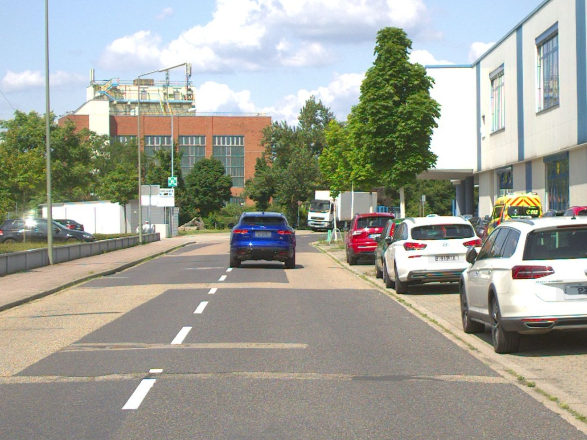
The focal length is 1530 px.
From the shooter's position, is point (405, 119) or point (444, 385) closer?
point (444, 385)

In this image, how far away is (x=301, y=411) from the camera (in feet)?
38.0

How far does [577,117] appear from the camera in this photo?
6206 cm

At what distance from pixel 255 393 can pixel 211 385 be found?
65 cm

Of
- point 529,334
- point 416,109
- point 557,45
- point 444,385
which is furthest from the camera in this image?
point 557,45

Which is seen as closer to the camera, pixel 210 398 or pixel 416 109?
pixel 210 398

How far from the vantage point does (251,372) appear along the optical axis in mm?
14459

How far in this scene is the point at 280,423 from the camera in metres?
10.9

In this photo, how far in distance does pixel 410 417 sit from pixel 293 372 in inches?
123

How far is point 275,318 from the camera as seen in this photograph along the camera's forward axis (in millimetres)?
22019

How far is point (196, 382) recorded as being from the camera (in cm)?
1355

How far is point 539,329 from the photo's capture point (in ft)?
53.5

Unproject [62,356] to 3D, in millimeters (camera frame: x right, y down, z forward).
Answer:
(-2485, 1456, 16396)

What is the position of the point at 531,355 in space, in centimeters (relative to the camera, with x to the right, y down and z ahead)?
(265, 150, 1701)

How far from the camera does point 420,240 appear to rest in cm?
2931

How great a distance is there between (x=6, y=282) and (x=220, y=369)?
1967cm

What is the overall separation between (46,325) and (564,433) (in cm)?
1206

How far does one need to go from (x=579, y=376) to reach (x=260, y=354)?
352 centimetres

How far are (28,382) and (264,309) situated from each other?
1044 cm

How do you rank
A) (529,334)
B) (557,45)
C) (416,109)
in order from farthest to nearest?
1. (557,45)
2. (416,109)
3. (529,334)

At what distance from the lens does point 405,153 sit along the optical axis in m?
39.7

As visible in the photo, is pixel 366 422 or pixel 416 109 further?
pixel 416 109

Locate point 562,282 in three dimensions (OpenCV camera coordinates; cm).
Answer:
(287, 66, 1630)
